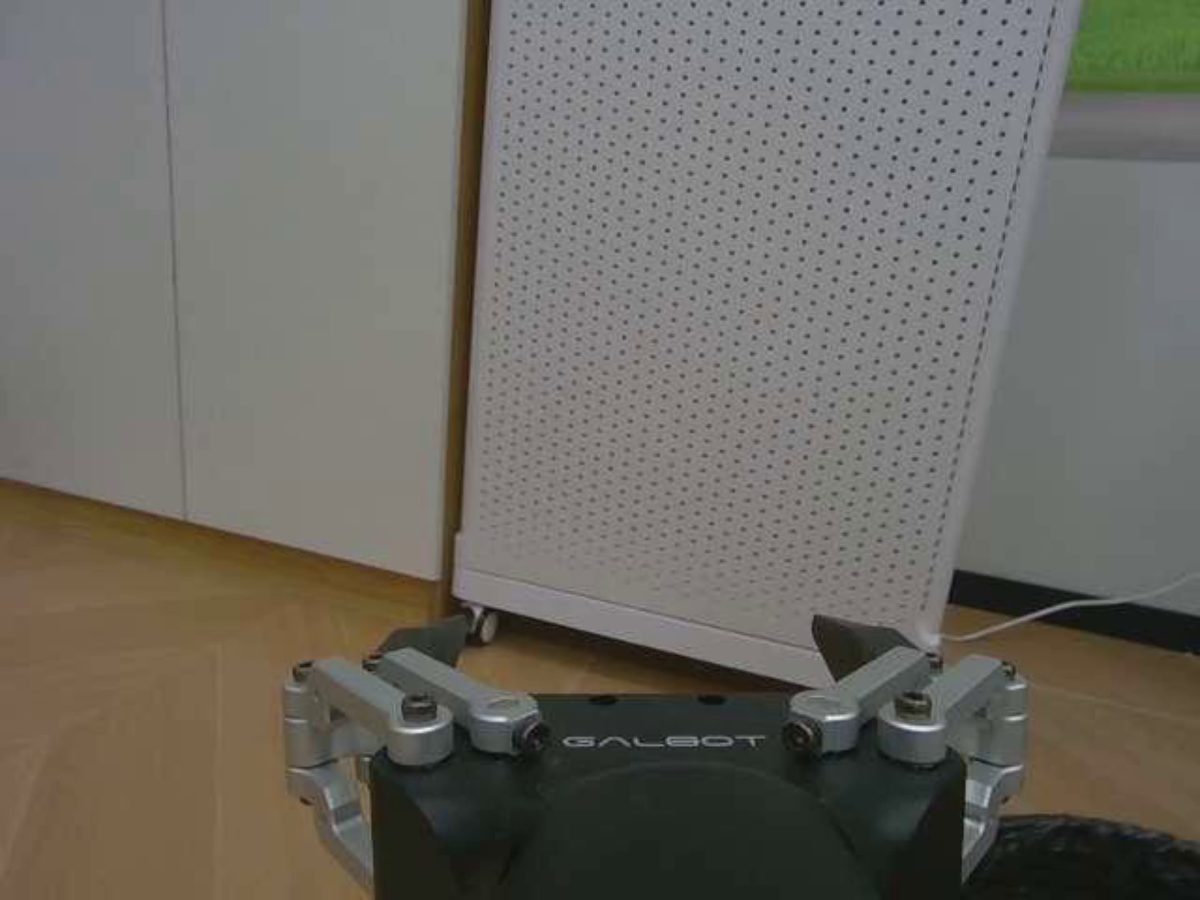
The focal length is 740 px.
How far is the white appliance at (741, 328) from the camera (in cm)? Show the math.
Physical size ≈ 51.6 cm
Edges: (476, 310), (1000, 346)
Apparent size = √((1000 − 476)² + (346 − 310)²) = 525 px
Depth = focal length × physical size / apparent size = 740 × 51.6 / 525 = 72.7 cm
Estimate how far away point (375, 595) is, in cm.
93.8
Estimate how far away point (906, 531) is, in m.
0.711
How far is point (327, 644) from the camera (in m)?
0.850
